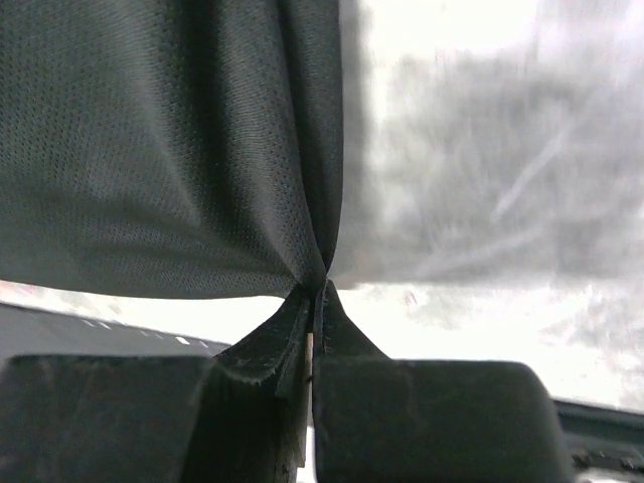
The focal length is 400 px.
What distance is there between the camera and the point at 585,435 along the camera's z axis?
8.11 inches

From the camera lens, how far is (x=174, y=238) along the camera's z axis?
13.8 centimetres

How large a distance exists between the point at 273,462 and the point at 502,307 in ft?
0.365

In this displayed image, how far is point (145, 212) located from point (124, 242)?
0.025 m

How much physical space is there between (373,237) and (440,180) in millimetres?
32

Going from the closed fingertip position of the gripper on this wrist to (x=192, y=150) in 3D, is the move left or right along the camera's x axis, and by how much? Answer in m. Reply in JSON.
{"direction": "left", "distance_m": 0.031}

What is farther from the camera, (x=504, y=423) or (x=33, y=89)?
(x=33, y=89)

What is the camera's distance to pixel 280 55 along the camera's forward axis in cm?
8.5

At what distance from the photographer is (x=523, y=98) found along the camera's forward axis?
0.285 ft

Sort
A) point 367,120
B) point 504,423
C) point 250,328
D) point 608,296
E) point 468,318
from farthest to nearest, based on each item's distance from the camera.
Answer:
1. point 250,328
2. point 468,318
3. point 608,296
4. point 367,120
5. point 504,423

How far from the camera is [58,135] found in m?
0.115

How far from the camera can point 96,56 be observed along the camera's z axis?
95 mm

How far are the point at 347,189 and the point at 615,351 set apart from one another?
128 mm

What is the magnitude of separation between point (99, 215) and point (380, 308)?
111 millimetres

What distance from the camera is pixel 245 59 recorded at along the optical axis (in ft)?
0.288

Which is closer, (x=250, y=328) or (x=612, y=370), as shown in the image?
(x=612, y=370)

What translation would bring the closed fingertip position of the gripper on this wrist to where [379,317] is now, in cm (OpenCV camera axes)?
(2.7, 1.5, 2.0)

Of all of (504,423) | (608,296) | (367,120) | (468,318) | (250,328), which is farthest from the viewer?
(250,328)

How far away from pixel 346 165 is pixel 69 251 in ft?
0.402

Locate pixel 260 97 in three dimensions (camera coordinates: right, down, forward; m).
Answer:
(-0.016, -0.033, 0.092)

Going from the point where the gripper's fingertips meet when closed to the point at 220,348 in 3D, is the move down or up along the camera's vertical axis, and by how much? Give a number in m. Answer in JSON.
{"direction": "down", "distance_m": 0.045}

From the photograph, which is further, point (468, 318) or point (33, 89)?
point (468, 318)

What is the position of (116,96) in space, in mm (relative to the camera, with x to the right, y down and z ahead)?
(-55, -37, 101)

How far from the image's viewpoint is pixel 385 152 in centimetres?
10.5

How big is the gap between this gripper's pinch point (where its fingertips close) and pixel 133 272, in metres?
0.077

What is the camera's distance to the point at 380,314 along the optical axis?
167 mm

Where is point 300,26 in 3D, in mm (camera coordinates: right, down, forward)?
(-6, -44, 81)
